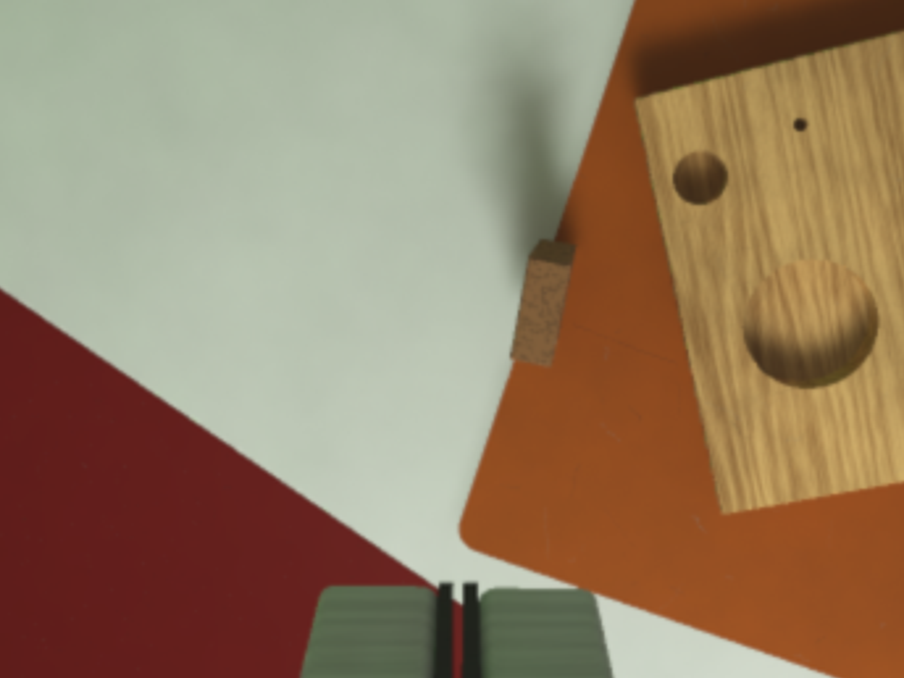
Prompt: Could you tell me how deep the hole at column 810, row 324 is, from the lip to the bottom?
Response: 0.013 m.

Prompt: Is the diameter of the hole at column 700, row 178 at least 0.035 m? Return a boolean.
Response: False

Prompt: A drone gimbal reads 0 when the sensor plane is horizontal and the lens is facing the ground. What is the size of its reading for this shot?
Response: 13°.

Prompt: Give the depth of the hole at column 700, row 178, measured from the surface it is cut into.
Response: 0.013 m.

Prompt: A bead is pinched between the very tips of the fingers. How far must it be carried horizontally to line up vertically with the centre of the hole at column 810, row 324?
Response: 0.079 m.

